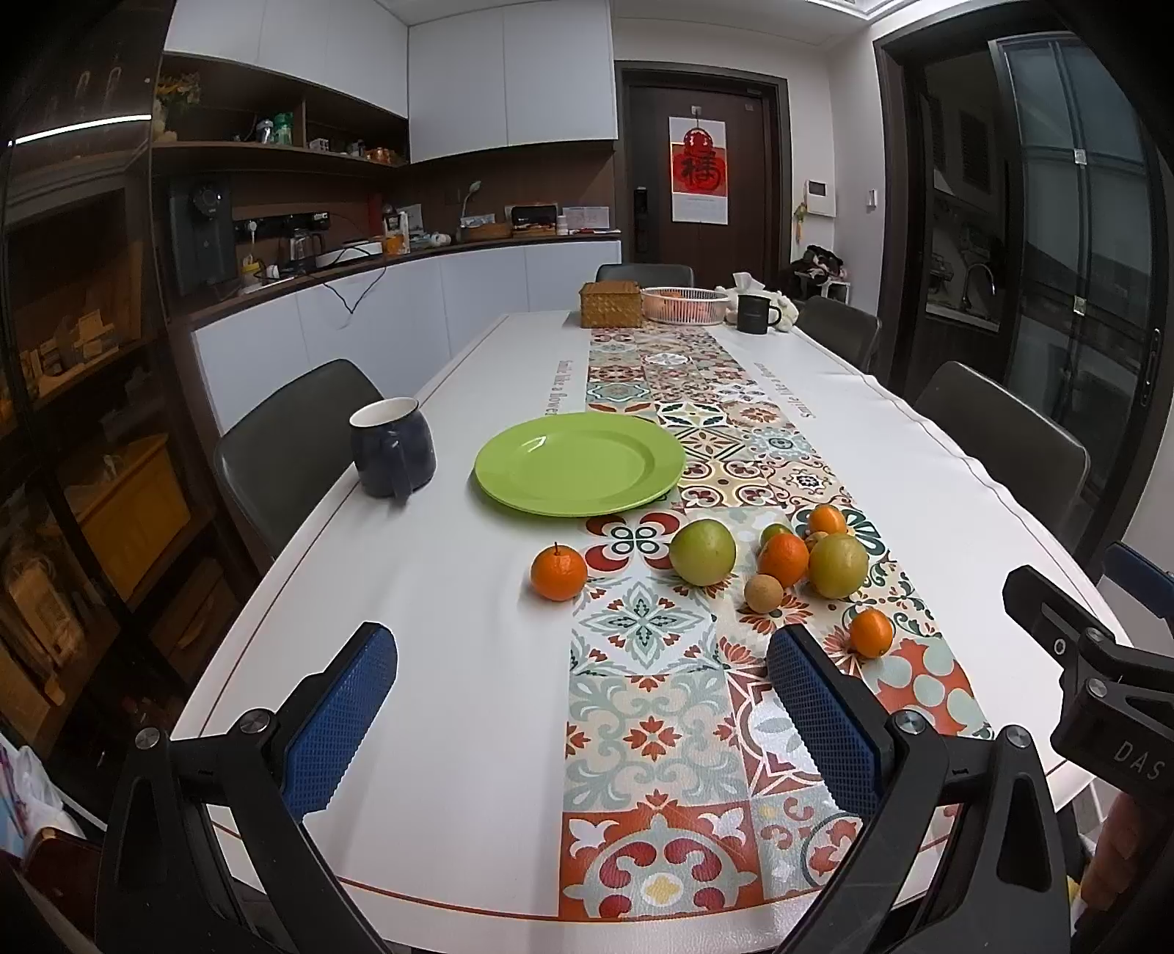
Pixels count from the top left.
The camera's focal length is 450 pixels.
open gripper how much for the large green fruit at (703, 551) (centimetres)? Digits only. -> 4.8
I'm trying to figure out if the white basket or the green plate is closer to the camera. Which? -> green plate
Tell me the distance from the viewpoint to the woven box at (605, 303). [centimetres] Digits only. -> 106.3
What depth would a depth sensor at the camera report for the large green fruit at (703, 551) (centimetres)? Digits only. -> 30.7
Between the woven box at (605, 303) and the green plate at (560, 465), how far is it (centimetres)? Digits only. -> 74.0
